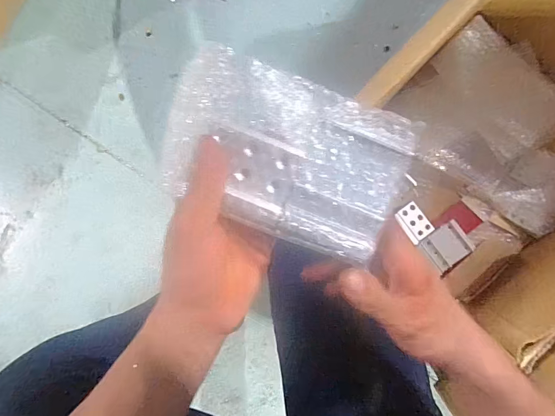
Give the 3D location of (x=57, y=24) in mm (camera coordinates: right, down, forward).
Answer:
(-474, -396, 737)

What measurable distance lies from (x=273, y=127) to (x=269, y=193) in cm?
4.6

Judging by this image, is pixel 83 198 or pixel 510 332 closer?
pixel 510 332

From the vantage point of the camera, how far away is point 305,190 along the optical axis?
0.243 m

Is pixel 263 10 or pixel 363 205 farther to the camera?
pixel 263 10

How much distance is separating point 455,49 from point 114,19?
2.238ft

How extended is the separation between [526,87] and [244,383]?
78.5cm

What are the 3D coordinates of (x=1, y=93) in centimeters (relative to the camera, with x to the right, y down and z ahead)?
(-62.7, -26.0, 77.7)

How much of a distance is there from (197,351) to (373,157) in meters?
0.180

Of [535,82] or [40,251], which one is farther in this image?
[40,251]

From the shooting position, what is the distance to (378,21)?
67.8 cm

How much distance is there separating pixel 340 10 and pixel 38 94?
2.232 feet

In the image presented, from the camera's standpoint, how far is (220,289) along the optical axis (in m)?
0.235

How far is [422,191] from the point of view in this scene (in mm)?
658

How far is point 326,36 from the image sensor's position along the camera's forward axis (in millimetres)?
679

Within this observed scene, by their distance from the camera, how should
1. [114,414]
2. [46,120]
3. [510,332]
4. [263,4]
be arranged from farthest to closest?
[46,120]
[263,4]
[510,332]
[114,414]

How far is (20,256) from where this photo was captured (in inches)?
32.20

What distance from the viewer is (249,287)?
0.850 ft

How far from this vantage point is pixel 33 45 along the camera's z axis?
29.32 inches

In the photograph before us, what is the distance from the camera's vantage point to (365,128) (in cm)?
23.7

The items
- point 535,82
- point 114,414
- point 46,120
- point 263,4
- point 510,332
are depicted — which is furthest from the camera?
point 46,120

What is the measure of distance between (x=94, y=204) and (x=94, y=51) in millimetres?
333

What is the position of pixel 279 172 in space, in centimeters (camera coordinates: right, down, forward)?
(0.1, -2.5, 24.2)
